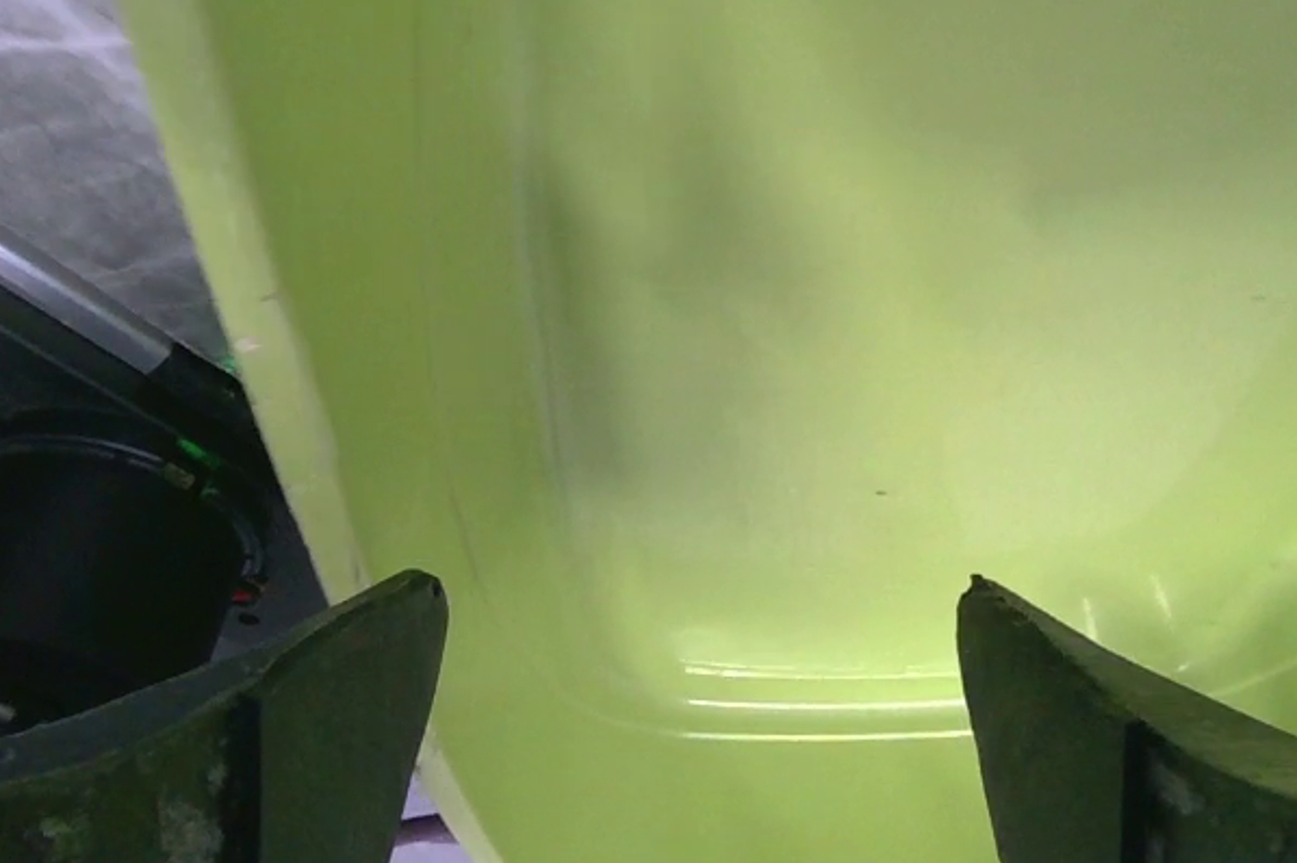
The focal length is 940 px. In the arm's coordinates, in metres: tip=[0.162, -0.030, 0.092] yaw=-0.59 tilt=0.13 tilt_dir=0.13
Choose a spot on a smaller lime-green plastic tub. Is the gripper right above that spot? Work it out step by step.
Smaller lime-green plastic tub: pixel (797, 285)
Going straight down, the gripper lands at: (673, 281)
Offset right in the image: about 0.028 m
Offset up in the image: about -0.002 m
Image right, in the arm's axes = (cos(yaw), sin(yaw)) = (cos(-0.59), sin(-0.59)) = (0.831, -0.556)
Image up, in the arm's axes = (-sin(yaw), cos(yaw)) = (0.556, 0.831)
Move = offset right * image right + offset up * image up = 0.028 * (0.831, -0.556) + (-0.002) * (0.556, 0.831) = (0.022, -0.017) m
New position = tip + move = (0.162, -0.030) + (0.022, -0.017) = (0.184, -0.047) m
Distance to move = sqrt(0.022^2 + (-0.017)^2) = 0.028 m
Lined up (within 0.02 m)? 0.028 >= 0.02, so no
